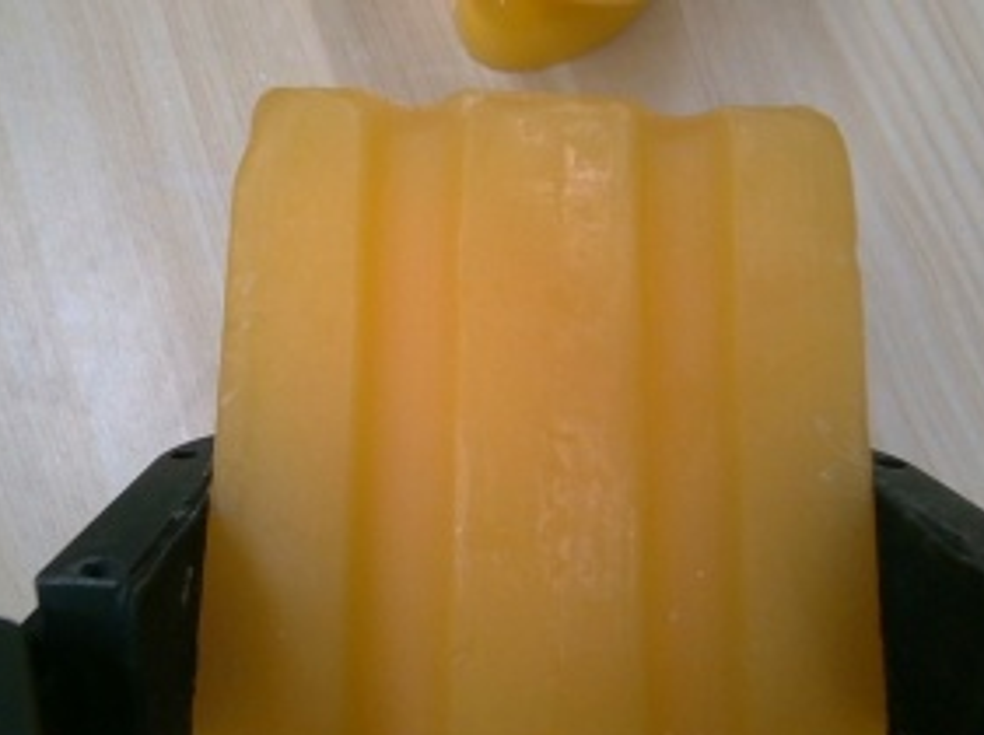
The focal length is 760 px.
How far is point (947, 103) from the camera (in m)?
0.172
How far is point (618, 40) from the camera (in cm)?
17.3
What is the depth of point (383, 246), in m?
0.080
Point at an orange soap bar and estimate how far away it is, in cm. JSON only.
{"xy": [544, 642], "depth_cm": 7.1}
